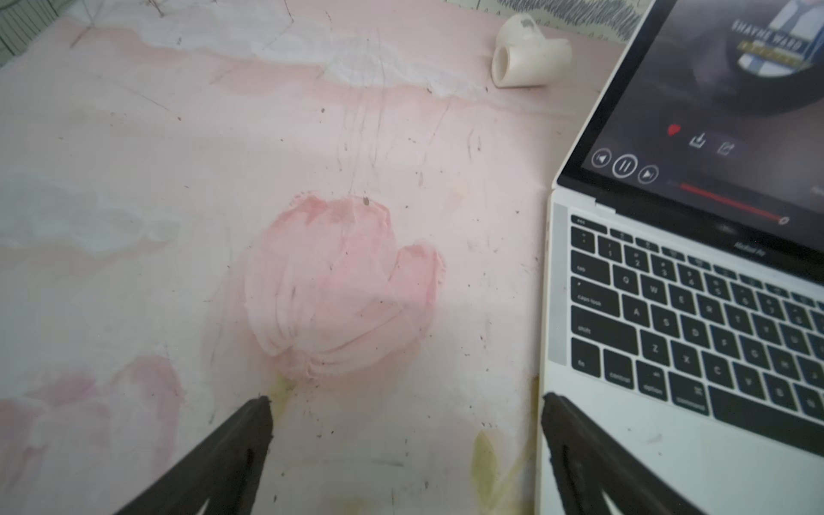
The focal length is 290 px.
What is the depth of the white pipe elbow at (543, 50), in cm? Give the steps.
True size ≈ 6.6 cm
Opposite edges: (494, 50), (571, 50)
Size in the image = 571 - 494 = 77 px
Depth = focal length × true size / size in the image = 290 × 6.6 / 77 = 24.9 cm
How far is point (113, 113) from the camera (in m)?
0.189
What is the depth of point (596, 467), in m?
0.075
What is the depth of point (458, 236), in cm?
18.9
